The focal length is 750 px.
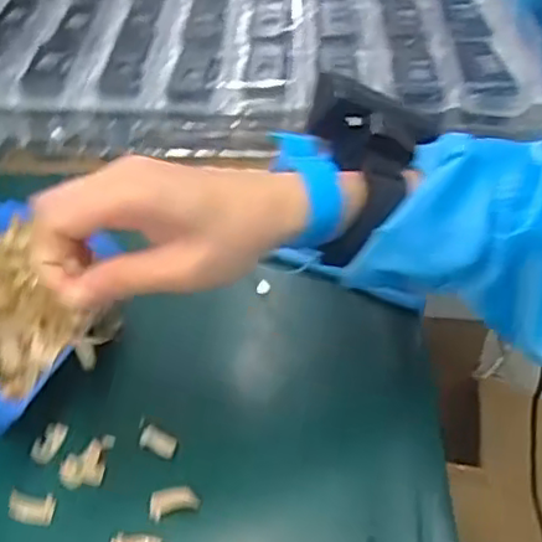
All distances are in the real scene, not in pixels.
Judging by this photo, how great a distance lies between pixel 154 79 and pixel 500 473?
0.578m

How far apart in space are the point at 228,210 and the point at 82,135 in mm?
294

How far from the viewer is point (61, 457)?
41.1 centimetres

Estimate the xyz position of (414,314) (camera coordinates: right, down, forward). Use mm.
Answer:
(92, 27, 490)

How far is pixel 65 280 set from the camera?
331 millimetres

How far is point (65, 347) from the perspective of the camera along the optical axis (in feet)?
1.376

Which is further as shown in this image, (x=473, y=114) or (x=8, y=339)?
(x=473, y=114)

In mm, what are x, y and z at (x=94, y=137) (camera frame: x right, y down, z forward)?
(-142, -108, 590)

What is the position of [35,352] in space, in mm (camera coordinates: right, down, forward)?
(-134, 46, 420)

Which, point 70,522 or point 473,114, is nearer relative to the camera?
point 70,522

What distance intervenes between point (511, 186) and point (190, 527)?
0.803 ft

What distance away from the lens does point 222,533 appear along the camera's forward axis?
37.9 cm

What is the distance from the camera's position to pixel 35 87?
0.591 m

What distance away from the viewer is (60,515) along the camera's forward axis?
0.386 m

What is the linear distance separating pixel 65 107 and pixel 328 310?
27.5cm

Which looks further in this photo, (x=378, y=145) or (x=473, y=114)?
(x=473, y=114)

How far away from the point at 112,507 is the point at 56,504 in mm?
29

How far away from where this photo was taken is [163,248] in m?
0.340

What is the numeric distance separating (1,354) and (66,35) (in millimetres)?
352

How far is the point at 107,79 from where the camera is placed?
0.597 metres

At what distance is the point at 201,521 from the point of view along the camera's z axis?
384 mm
